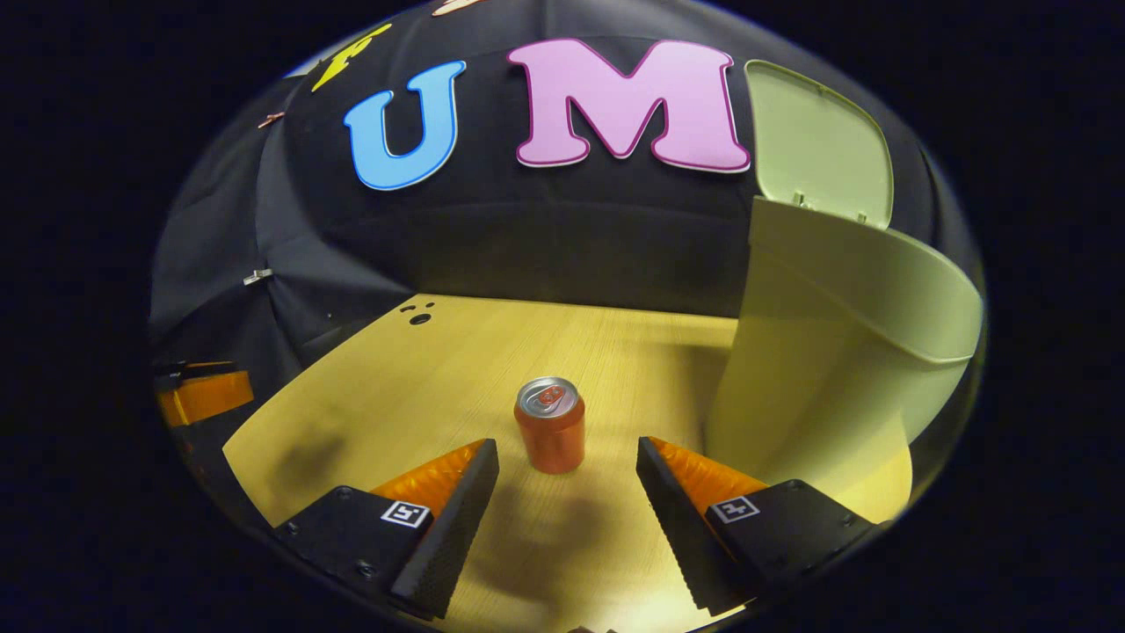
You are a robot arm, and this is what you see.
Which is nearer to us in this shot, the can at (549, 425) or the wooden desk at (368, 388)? can
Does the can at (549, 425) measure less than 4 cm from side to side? no
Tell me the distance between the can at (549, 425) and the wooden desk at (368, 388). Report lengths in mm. 384
